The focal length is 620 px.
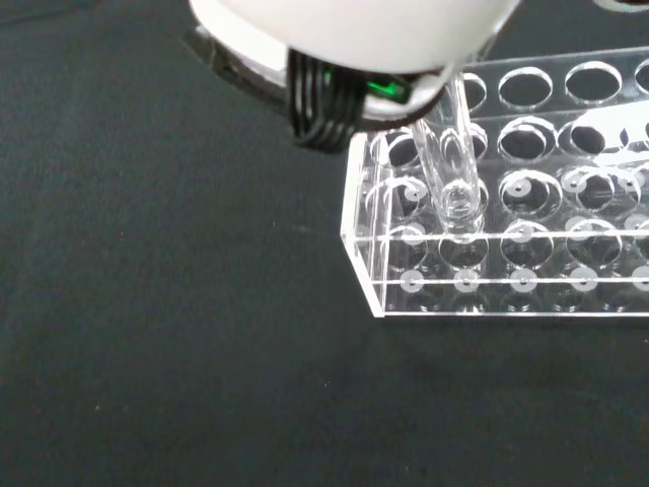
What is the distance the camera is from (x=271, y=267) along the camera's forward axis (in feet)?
1.020

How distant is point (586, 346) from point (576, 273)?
1.22 inches

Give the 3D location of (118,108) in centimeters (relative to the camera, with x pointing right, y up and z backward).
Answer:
(-13.2, 8.6, -39.3)

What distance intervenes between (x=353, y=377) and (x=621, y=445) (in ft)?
0.353

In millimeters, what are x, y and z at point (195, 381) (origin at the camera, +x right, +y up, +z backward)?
(-62, -65, -292)

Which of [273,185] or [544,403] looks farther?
[273,185]

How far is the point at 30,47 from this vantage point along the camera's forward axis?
0.445 metres

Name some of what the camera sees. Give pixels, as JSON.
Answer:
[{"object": "clear test tube", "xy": [449, 161]}, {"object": "rack", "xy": [512, 264]}]

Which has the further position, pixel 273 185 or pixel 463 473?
pixel 273 185

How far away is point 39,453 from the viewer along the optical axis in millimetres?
294

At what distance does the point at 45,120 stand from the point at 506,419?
0.334 metres

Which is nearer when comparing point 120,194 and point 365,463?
point 365,463

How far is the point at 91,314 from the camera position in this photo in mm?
324

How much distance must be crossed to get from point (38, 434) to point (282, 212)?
16.0 cm

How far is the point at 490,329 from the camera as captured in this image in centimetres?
26.9

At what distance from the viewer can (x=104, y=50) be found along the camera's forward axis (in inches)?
16.65

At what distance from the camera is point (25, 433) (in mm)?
301

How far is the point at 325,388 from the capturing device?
27.5cm
